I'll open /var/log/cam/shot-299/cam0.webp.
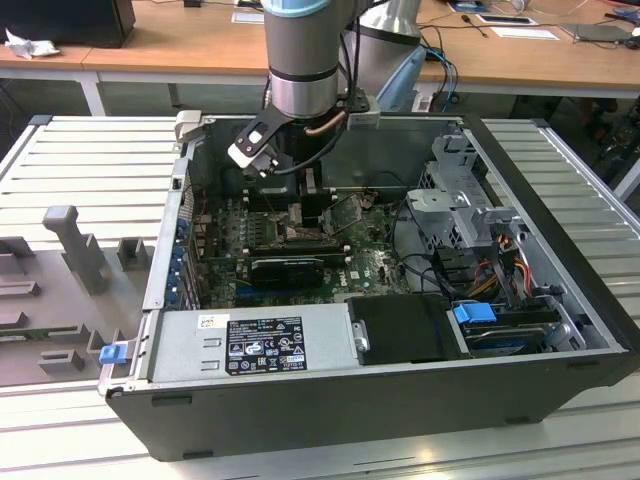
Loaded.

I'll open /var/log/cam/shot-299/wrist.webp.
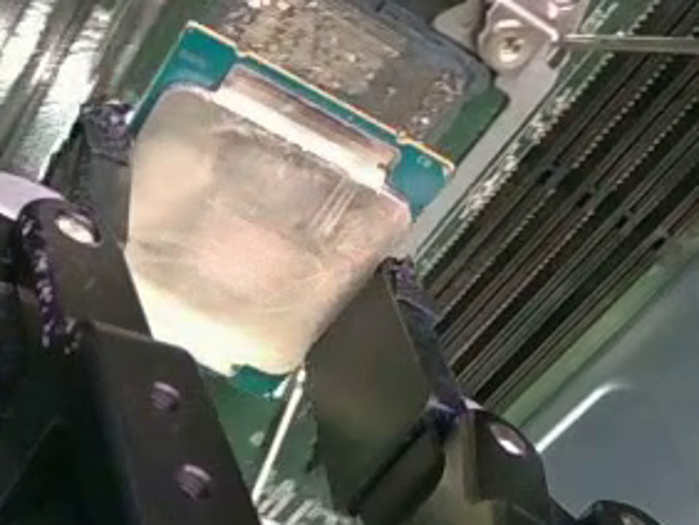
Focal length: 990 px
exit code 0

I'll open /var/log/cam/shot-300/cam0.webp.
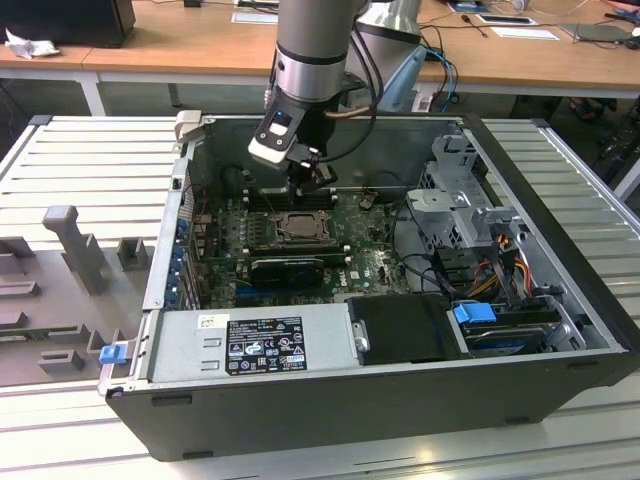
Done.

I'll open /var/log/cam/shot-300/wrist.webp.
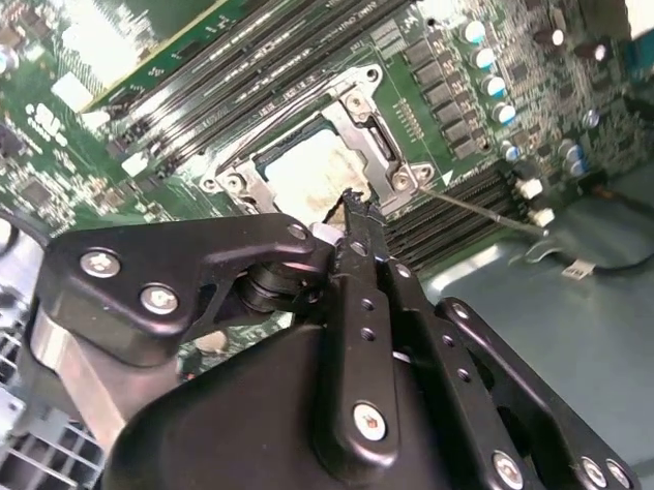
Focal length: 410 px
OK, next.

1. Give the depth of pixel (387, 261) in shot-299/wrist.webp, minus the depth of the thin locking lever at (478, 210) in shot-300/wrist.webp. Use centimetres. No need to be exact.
-6
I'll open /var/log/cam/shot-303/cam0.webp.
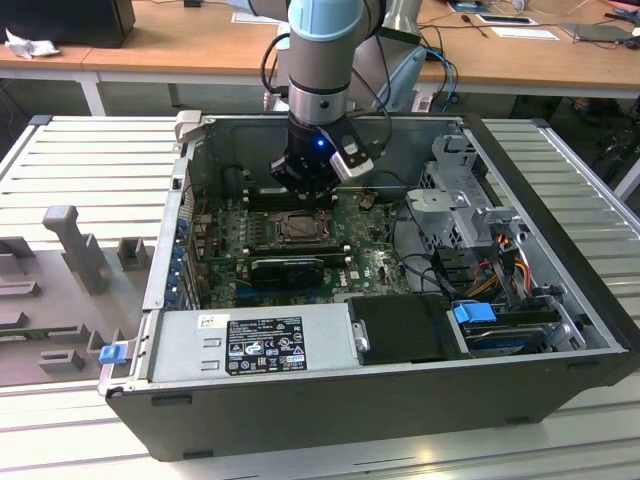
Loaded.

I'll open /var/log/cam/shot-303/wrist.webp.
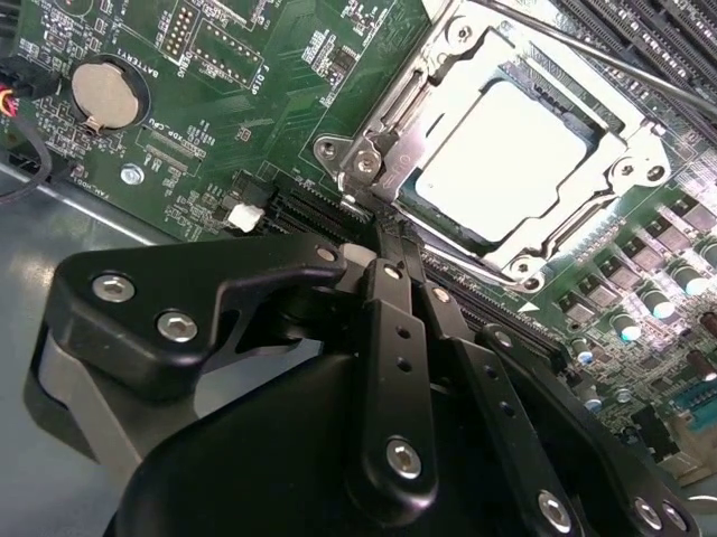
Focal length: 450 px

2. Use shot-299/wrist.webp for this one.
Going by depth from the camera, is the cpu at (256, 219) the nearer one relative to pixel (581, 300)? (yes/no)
Yes.
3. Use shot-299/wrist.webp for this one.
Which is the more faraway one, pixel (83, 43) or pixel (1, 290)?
pixel (83, 43)
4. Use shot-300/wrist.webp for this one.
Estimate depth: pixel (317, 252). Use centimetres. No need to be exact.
12
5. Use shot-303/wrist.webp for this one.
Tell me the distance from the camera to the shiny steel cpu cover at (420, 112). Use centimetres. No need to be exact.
13
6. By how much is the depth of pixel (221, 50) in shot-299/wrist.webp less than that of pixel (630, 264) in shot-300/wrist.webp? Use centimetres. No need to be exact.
5
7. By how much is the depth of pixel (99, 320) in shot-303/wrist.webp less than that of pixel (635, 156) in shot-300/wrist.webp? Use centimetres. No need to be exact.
15
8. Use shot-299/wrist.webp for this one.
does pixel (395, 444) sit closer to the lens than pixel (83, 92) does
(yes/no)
Yes.
